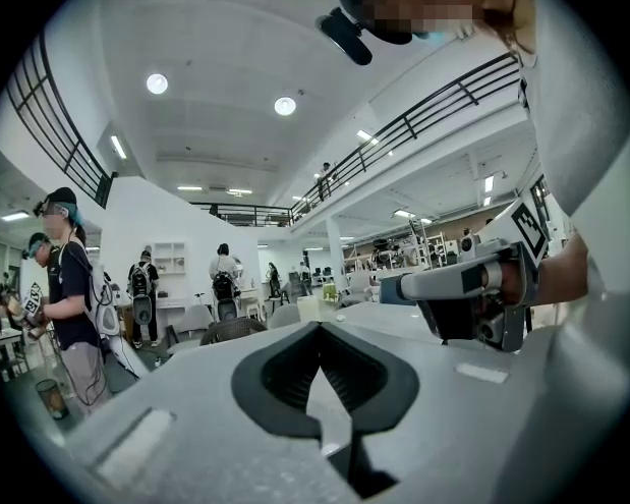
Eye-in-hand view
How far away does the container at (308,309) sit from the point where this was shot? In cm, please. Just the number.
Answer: 61
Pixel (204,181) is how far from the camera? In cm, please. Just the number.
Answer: 609
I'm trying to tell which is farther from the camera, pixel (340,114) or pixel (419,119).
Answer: pixel (340,114)
